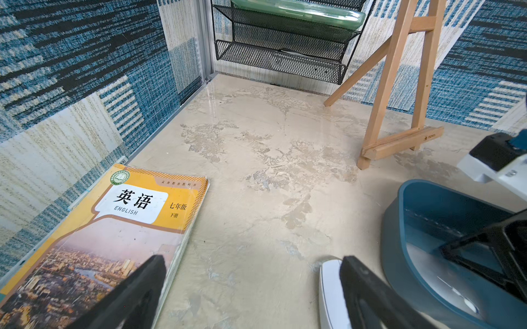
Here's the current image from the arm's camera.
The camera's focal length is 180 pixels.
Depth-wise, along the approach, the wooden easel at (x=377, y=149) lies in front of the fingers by 22.8 cm.
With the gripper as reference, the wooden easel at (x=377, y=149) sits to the right.
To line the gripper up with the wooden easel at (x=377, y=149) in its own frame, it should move 21.2 cm right and 4.0 cm down.
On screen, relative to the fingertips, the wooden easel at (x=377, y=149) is higher.
